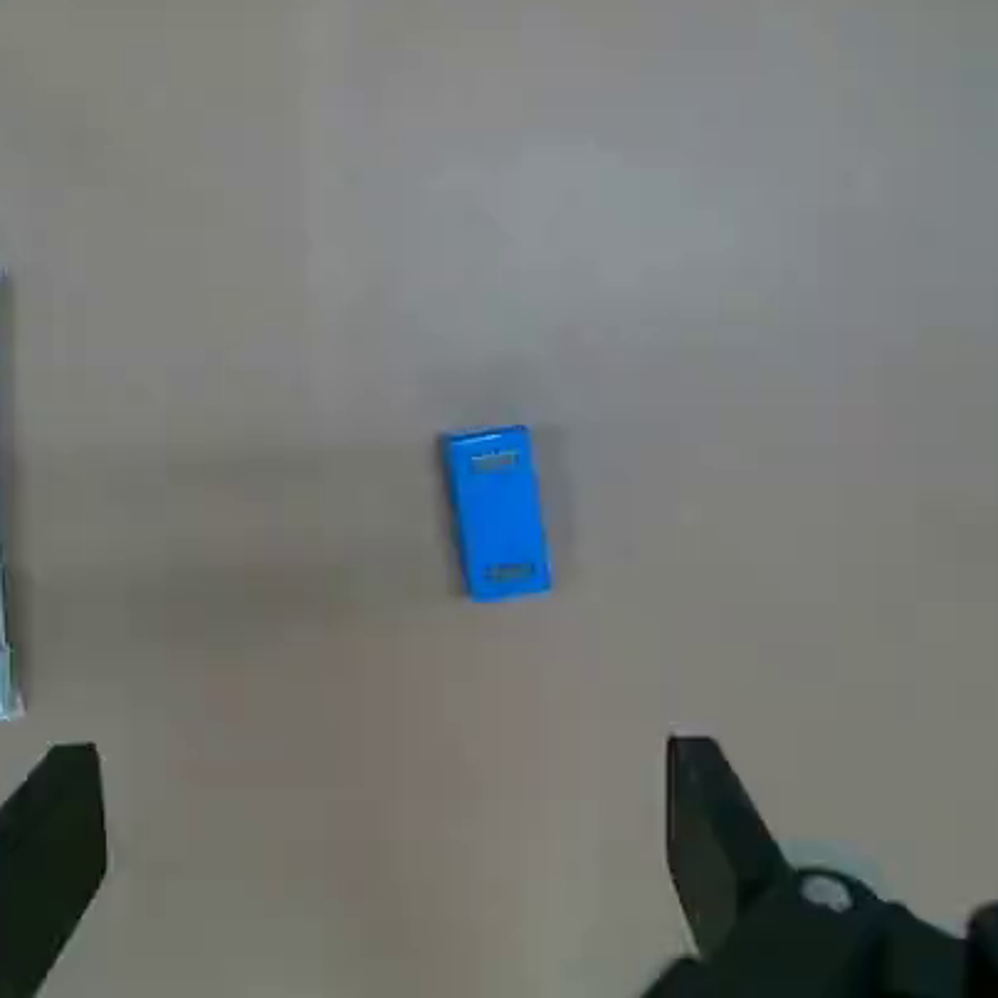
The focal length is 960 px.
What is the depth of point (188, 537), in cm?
63.5
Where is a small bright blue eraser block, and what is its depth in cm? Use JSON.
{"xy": [495, 485], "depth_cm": 60.5}
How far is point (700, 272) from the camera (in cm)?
62.9
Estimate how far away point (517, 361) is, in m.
0.631
